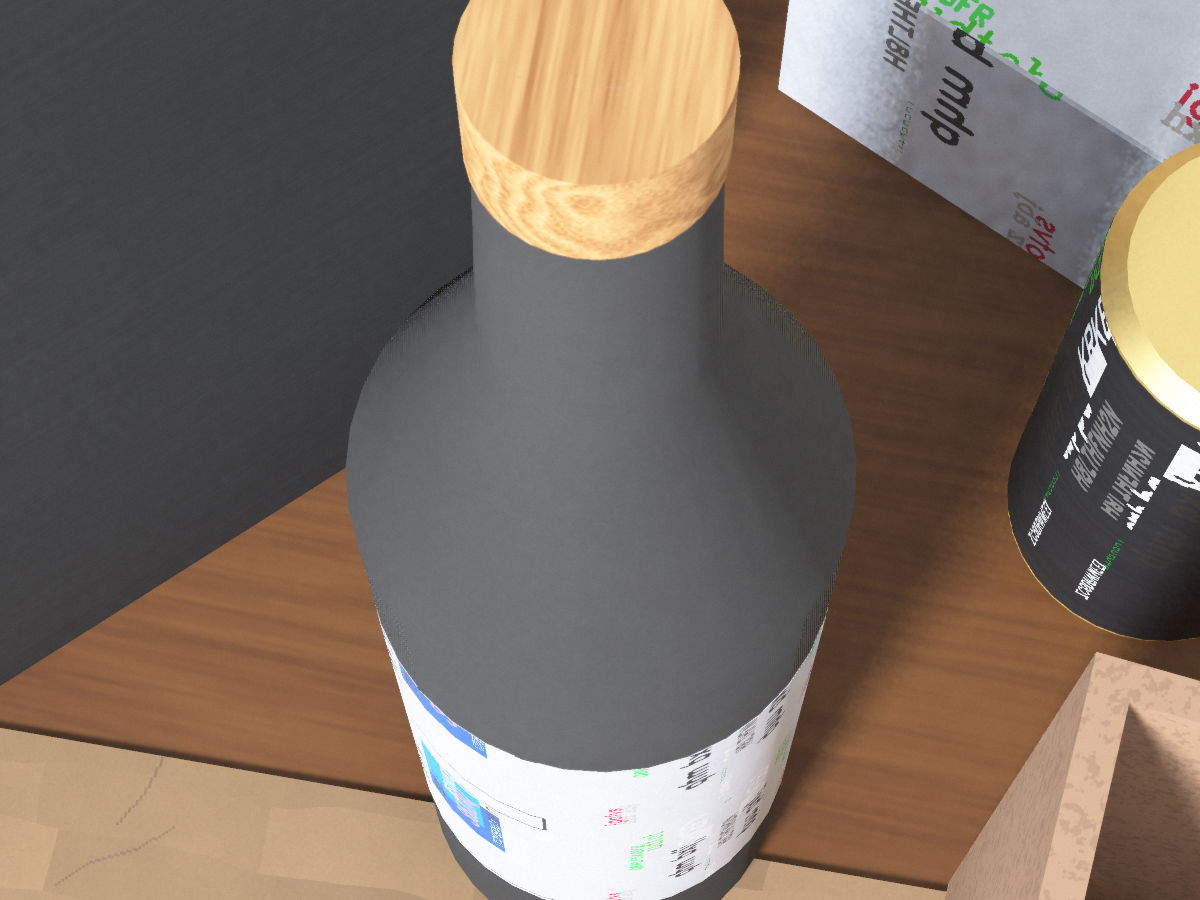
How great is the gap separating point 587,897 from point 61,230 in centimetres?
16.7

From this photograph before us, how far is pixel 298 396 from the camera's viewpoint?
0.508 meters

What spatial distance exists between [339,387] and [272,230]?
8.0 cm

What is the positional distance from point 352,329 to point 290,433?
3.6 centimetres

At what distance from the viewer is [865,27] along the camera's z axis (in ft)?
1.783

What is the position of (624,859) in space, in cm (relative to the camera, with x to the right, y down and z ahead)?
(0.4, 7.5, 43.6)

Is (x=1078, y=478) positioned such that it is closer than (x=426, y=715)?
No

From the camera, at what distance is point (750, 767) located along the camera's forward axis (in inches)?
16.17

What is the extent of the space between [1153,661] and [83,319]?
25.5cm

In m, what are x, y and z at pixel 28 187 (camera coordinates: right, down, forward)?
(-0.091, -0.042, 0.382)

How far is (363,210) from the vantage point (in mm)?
457

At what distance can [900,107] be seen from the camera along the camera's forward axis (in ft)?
1.842

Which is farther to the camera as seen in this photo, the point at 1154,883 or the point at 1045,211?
the point at 1045,211

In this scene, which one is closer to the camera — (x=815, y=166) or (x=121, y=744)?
(x=121, y=744)

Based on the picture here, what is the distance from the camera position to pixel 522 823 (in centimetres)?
42.0

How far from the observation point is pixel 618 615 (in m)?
0.327

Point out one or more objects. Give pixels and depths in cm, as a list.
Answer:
- bottle [601, 472]: 30.7 cm

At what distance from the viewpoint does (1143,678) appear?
0.359 m
